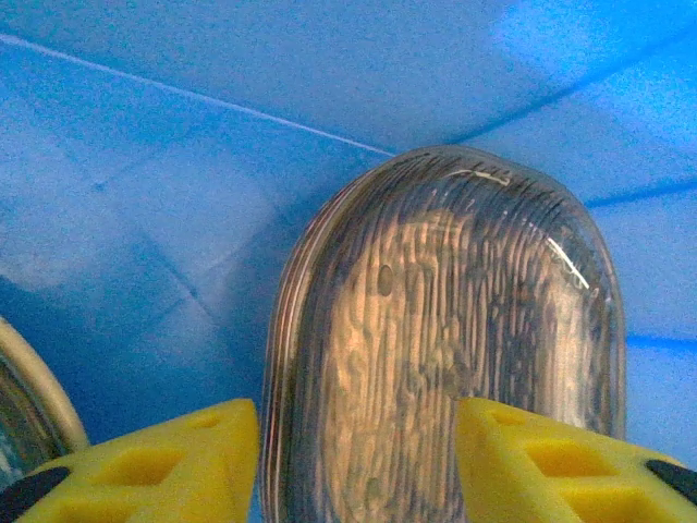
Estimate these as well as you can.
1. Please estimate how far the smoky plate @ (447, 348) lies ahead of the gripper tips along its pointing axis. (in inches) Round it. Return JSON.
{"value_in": 2}
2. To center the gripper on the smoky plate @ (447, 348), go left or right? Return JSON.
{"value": "right"}
